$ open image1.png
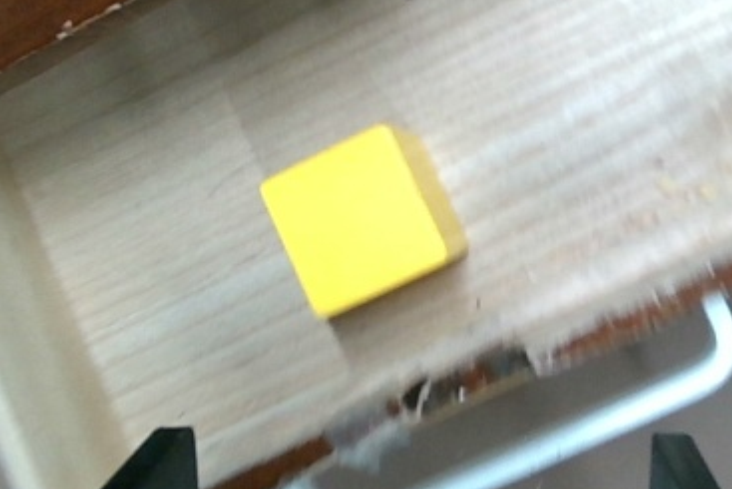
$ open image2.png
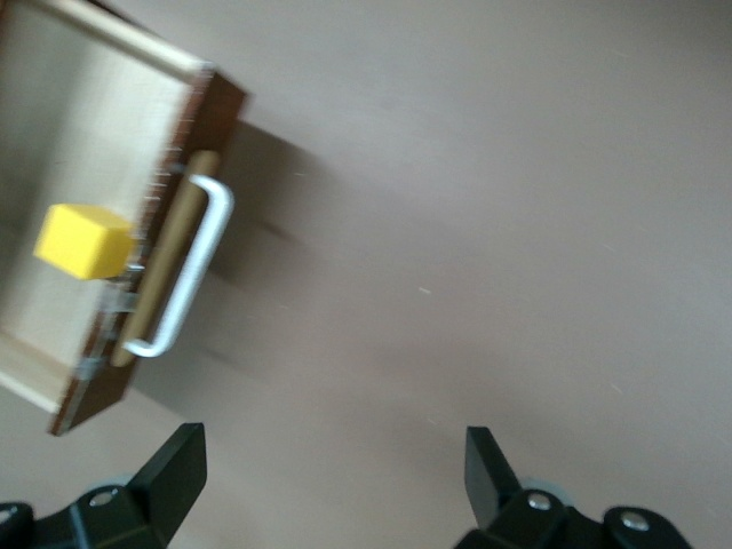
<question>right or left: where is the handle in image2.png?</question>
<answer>left</answer>
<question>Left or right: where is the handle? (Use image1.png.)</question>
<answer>right</answer>
